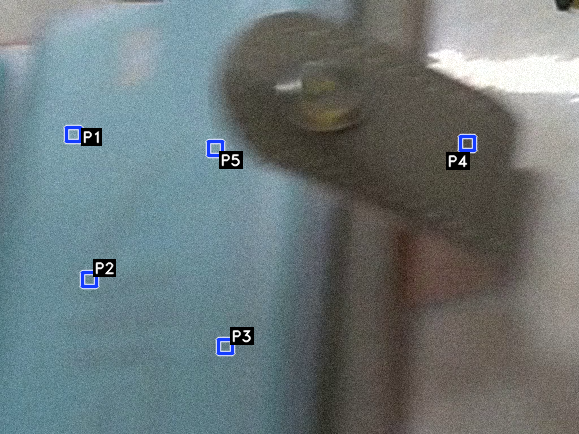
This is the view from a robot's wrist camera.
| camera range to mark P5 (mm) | 141 |
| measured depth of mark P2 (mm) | 145 |
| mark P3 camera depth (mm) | 127 |
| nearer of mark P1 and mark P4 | mark P4 |
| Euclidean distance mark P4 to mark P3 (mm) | 44 |
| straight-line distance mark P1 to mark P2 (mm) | 29 |
